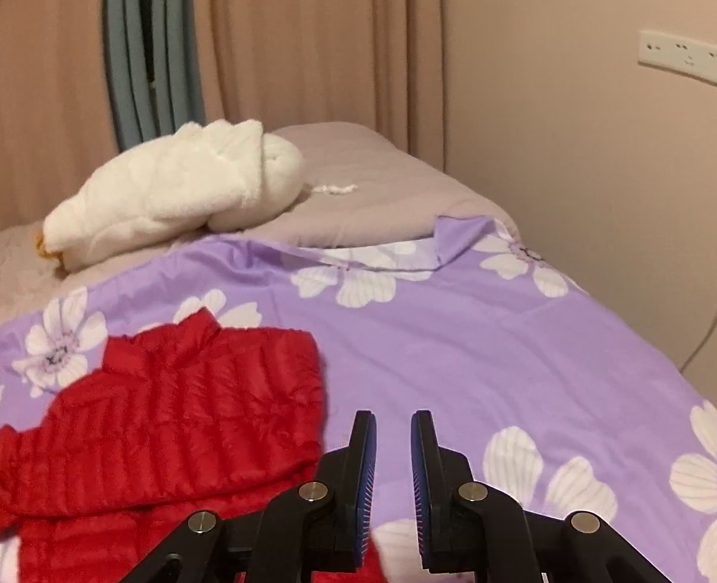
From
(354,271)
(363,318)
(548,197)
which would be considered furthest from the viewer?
(548,197)

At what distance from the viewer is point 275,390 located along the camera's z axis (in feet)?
1.18

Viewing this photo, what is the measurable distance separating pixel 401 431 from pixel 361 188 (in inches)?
20.53

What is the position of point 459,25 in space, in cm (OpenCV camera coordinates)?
(35.0, -104.7, 111.0)

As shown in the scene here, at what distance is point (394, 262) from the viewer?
0.58 meters

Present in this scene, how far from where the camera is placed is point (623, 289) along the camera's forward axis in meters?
0.77

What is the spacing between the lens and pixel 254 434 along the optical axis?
314 mm

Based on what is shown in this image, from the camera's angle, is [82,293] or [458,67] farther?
[458,67]

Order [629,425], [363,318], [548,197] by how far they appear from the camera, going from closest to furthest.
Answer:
[629,425], [363,318], [548,197]

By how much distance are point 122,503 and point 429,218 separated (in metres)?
0.62

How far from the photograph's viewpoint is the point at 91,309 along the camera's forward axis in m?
0.54

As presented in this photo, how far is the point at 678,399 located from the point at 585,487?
18.4 centimetres

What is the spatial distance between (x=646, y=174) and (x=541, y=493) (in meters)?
0.77

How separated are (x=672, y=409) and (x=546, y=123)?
0.91 metres

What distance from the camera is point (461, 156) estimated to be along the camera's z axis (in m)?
1.38

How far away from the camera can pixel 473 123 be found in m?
1.24

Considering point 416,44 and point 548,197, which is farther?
point 416,44

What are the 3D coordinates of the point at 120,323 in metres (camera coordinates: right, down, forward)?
(-0.418, 0.044, 0.542)

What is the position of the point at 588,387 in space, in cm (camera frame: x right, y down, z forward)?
(25.3, 10.2, 33.7)

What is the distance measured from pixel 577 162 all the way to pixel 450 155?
0.69m

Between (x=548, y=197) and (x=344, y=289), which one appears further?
(x=548, y=197)

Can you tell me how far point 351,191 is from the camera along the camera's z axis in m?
0.72

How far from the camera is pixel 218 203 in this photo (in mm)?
587
